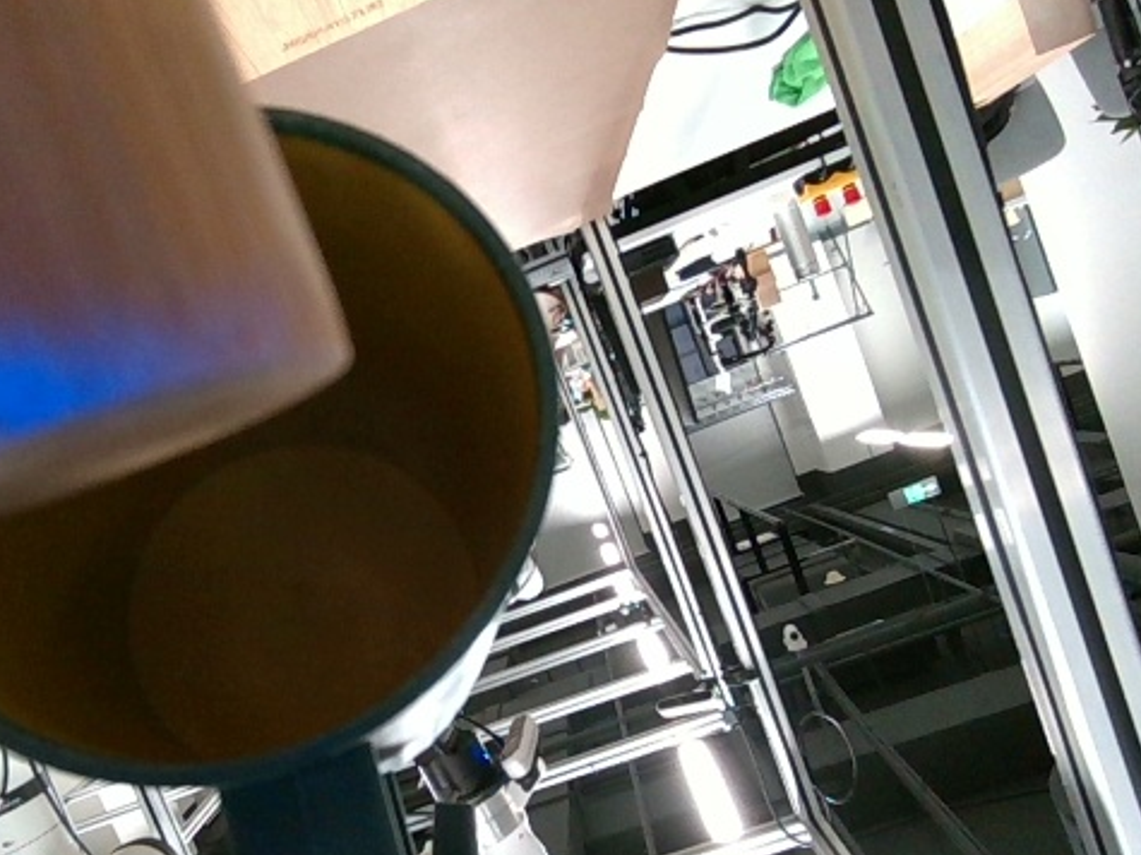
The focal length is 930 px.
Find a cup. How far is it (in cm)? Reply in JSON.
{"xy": [253, 620], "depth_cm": 17.4}
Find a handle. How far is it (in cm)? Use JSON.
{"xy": [318, 836], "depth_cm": 10.4}
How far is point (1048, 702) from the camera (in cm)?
46.7
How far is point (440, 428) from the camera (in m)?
0.154
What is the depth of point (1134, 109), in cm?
122.6
